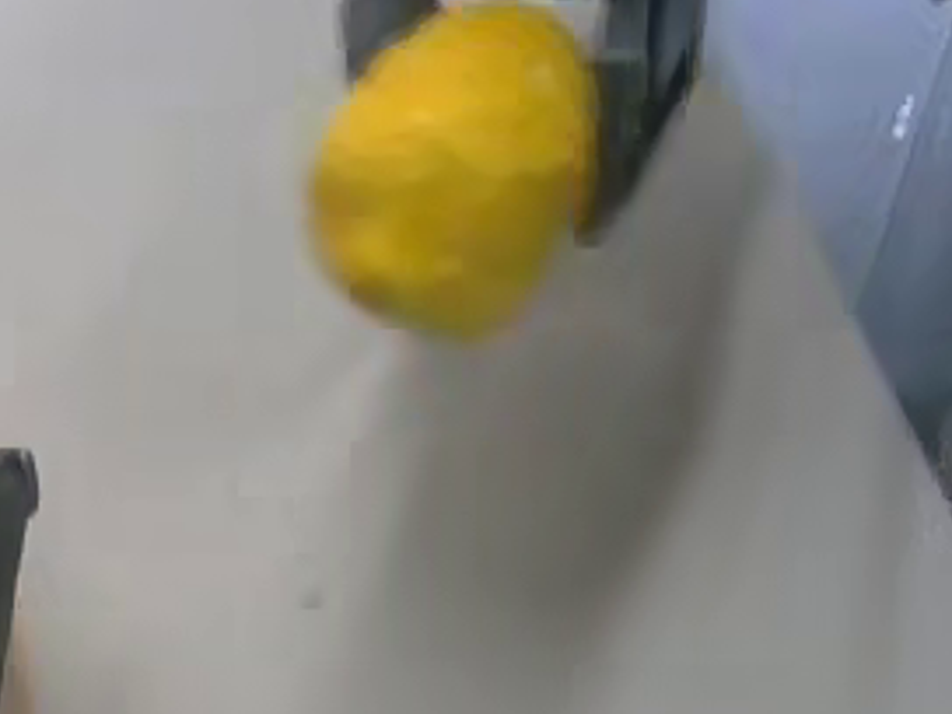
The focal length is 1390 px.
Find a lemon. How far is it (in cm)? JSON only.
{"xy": [456, 173], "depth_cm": 21.0}
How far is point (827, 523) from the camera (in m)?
0.288
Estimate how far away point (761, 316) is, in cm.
32.4
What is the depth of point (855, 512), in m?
0.290
